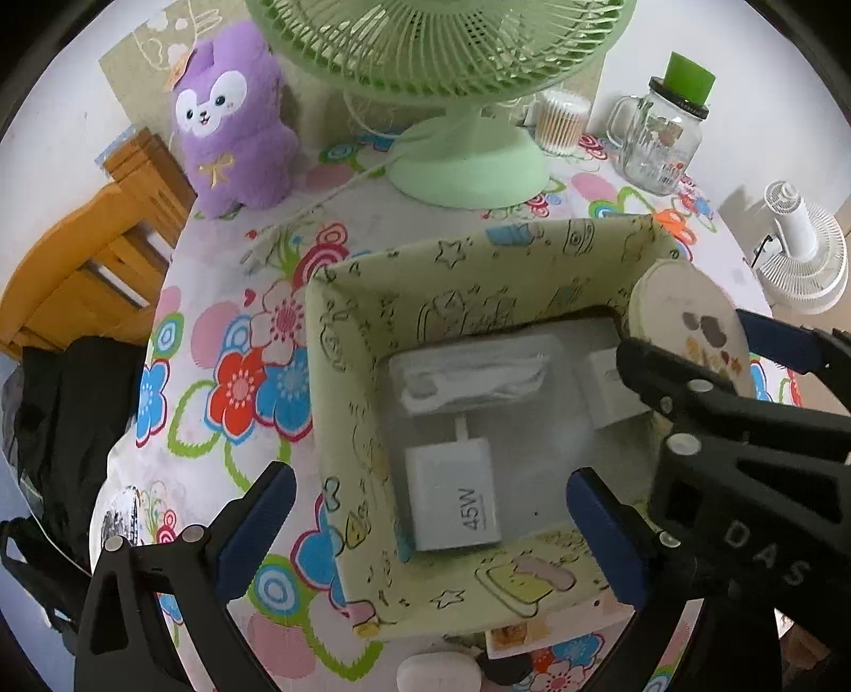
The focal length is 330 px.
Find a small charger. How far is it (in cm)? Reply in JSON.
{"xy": [450, 477], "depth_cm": 16.1}
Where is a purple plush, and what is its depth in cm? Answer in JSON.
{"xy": [234, 138], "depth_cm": 20.8}
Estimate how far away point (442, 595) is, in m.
0.107
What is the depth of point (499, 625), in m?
0.083
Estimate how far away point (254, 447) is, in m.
0.206
